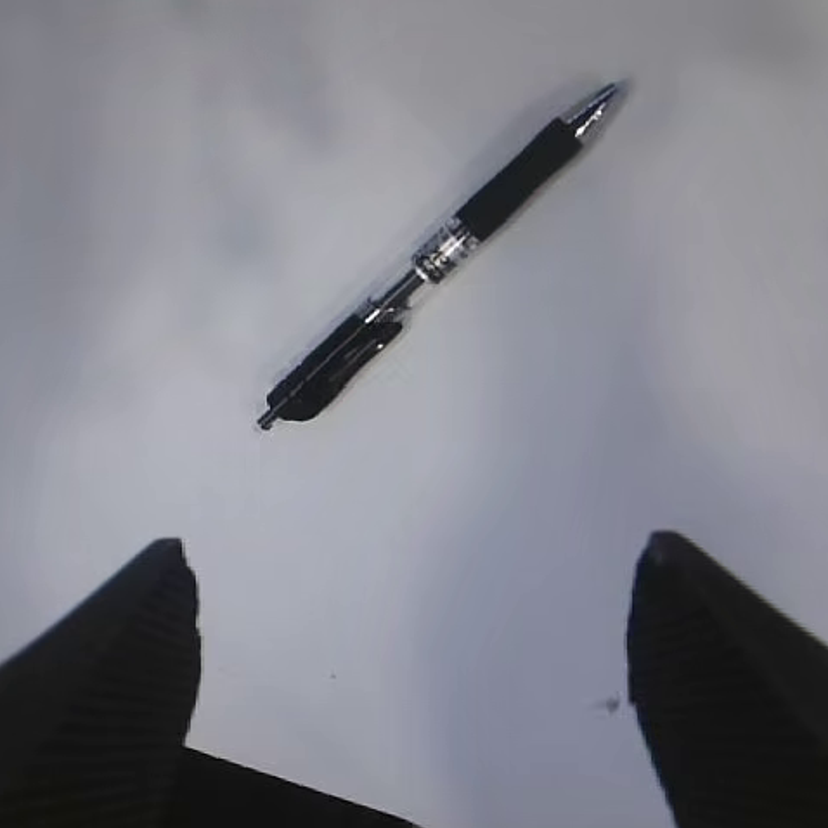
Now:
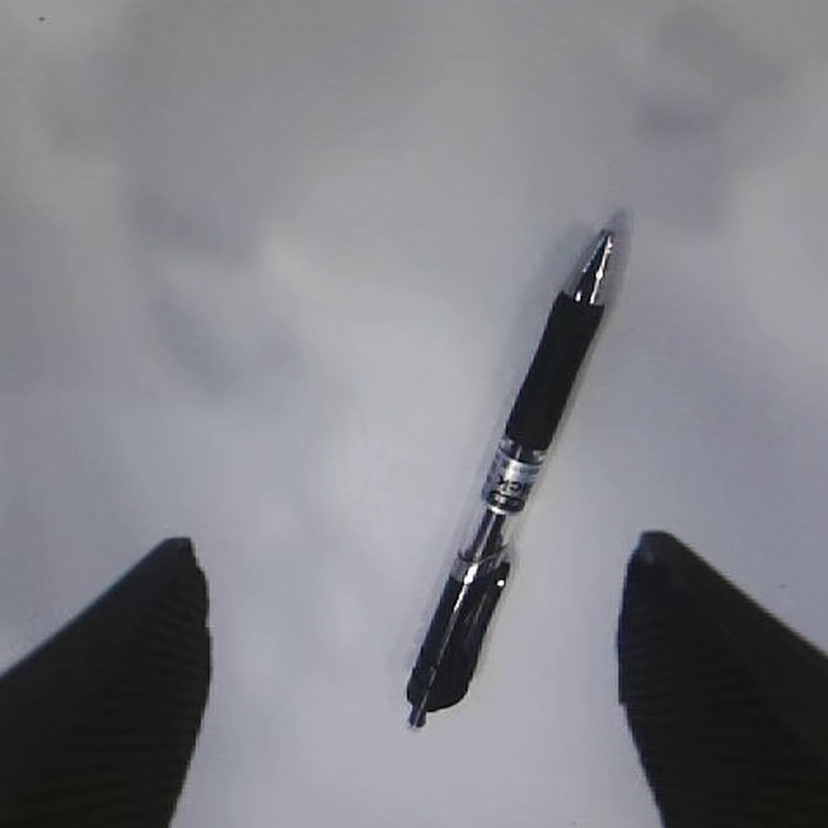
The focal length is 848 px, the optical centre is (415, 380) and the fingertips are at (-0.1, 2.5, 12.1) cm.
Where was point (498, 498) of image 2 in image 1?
[426, 263]
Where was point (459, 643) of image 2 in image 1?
[330, 373]
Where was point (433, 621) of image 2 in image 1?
[319, 347]
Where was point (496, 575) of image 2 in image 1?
[388, 330]
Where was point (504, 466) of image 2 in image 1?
[444, 239]
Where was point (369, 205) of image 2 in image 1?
out of view
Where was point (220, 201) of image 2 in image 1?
out of view
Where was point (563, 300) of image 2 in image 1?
[555, 125]
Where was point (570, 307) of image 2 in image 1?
[556, 135]
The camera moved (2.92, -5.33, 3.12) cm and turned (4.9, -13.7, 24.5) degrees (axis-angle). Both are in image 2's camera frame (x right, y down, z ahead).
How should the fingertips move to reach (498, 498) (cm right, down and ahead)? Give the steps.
Match in image 1: (426, 263)
Lens distortion: small
With the camera's turn undone = (426, 263) rotated by (-4.9, 13.7, -24.5) degrees = (590, 295)
Disparity in y = 295 - 498 = -203 px
Pixels from centre = 295 - 380 = -85 px
Depth = (focal length · move down - pixels from centre · move ahead) / disparity = (848 · (-5.33) - (-85) · 3.12) / (-203) = (-4519.84 - (-265.2)) / (-203) = -4254.64 / (-203) = 21.0 cm
Right of the camera = (x - centre x) · depth / focal length = (498 - 415) · 21.0 / 848 = 2.1 cm
Down from the camera = (y - centre y) · depth / focal length = (498 - 380) · 21.0 / 848 = 2.9 cm
From the fingertips = (right, down, depth) - fingertips = (2.1, 2.9, 21.0) - (-0.1, 2.5, 12.1) = (2.2, 0.4, 8.9) cm
If I closed now, would that point be between the fingertips? no
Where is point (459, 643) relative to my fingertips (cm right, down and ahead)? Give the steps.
Match in image 1: (330, 373)
Lens distortion: small
With the camera's turn undone = (330, 373) rotated by (-4.9, 13.7, -24.5) degrees = (548, 437)
Disparity in y = 437 - 643 = -206 px
Pixels from centre = 437 - 380 = 57 px
Depth = (focal length · move down - pixels from centre · move ahead) / disparity = (848 · (-5.33) - 57 · 3.12) / (-206) = (-4519.84 - 177.84) / (-206) = -4697.68 / (-206) = 22.8 cm
Right of the camera = (x - centre x) · depth / focal length = (459 - 415) · 22.8 / 848 = 1.2 cm
Down from the camera = (y - centre y) · depth / focal length = (643 - 380) · 22.8 / 848 = 7.1 cm
From the fingertips = (right, down, depth) - fingertips = (1.2, 7.1, 22.8) - (-0.1, 2.5, 12.1) = (1.3, 4.6, 10.7) cm
If I closed now, would that point be between the fingertips? no
